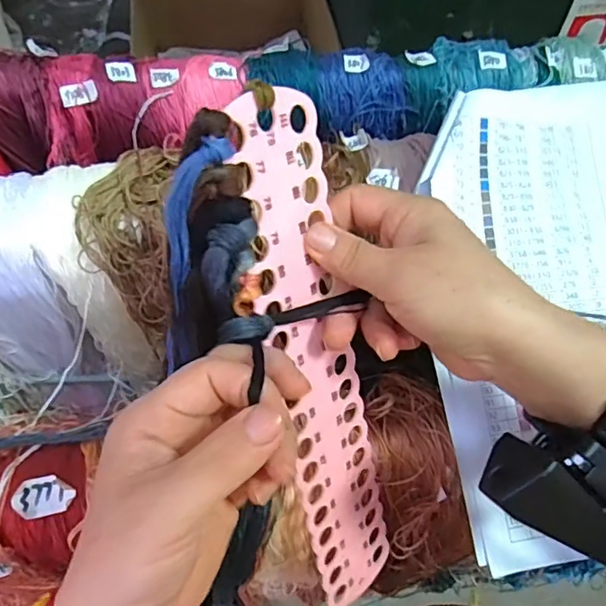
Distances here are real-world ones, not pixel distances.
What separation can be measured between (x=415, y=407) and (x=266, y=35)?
169.6 cm

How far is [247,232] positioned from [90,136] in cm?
35.3

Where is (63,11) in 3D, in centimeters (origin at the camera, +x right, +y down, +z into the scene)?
(-102.8, -124.8, 245.2)

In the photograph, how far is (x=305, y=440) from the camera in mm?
288

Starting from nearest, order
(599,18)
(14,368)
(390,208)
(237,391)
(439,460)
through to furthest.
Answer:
1. (237,391)
2. (390,208)
3. (439,460)
4. (14,368)
5. (599,18)

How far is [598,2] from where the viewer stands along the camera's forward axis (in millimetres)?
1197

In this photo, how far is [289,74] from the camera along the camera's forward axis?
0.529 meters

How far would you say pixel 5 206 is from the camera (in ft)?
1.174

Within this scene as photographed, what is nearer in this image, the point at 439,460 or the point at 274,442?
the point at 274,442

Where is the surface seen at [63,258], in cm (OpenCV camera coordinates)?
(-15.3, -2.8, 35.8)

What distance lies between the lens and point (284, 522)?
0.319 metres

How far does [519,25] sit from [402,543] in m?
1.127

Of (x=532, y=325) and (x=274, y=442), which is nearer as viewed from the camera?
(x=274, y=442)

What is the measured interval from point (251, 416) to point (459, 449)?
0.582 feet

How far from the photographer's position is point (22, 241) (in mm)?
354

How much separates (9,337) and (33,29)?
231.6 centimetres

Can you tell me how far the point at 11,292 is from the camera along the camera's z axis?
14.82 inches

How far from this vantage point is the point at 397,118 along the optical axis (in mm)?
571

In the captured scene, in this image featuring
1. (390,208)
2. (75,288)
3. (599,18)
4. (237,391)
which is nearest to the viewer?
(237,391)

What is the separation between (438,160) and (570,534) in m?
0.228

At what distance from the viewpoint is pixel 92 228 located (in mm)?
345

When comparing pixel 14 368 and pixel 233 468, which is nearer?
pixel 233 468

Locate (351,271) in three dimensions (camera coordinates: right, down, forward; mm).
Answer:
(22, -14, 253)
